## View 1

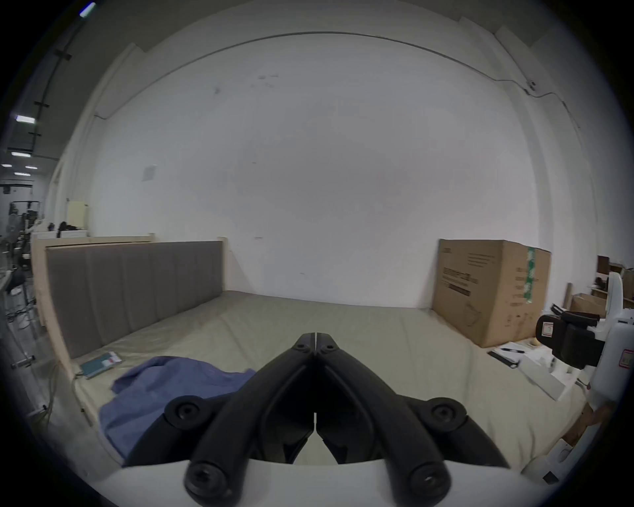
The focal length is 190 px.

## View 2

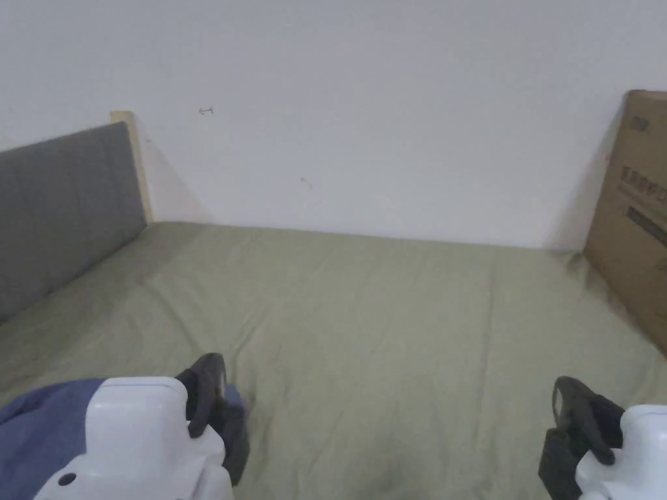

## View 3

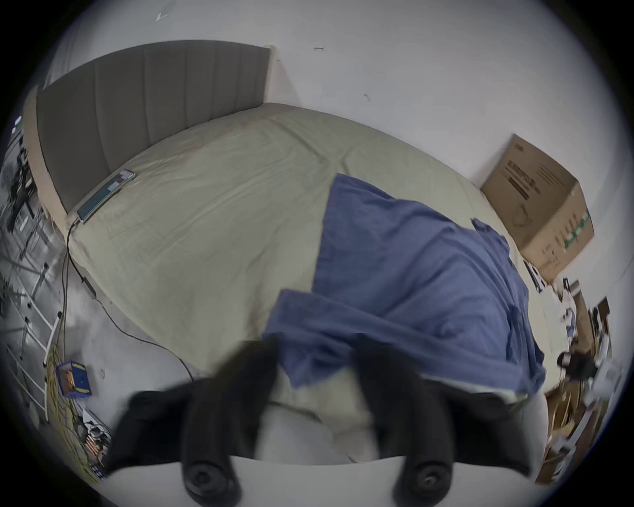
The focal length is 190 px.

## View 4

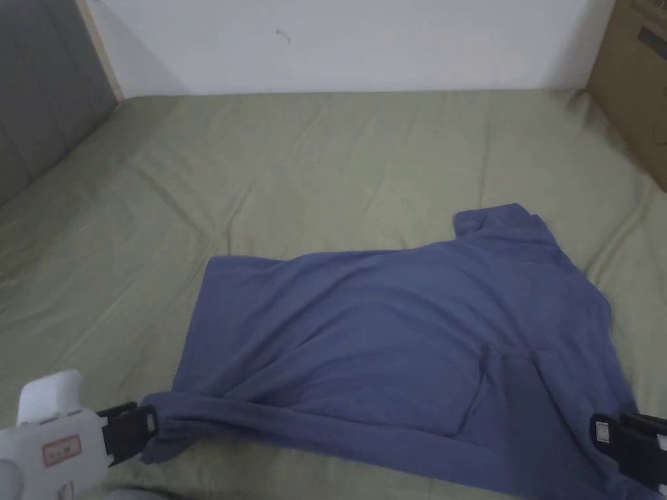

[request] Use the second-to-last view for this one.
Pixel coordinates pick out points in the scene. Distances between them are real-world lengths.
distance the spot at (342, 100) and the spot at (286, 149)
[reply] approx 75.4 cm
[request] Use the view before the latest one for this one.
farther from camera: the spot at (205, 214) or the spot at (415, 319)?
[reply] The spot at (205, 214) is the more distant one.
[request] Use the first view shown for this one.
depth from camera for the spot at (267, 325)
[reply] It's roughly 79.9 cm from the lens.
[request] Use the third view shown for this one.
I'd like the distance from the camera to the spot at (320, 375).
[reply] Roughly 14.0 cm from the viewpoint.
